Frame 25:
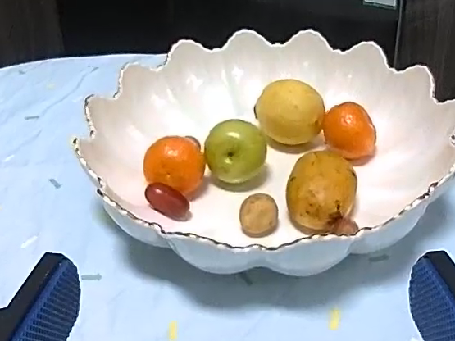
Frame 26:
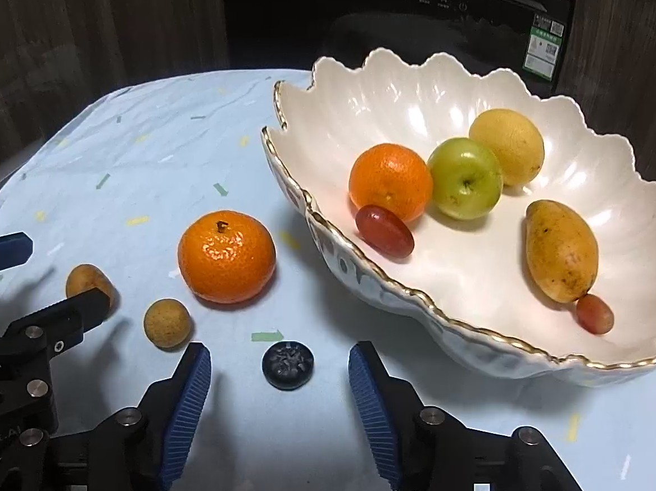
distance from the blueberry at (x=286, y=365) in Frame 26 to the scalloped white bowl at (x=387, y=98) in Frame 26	215 millimetres
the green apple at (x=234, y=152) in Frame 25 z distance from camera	366 millimetres
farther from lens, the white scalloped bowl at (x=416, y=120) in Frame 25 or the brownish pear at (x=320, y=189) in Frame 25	the white scalloped bowl
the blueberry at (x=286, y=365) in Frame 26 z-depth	136 millimetres
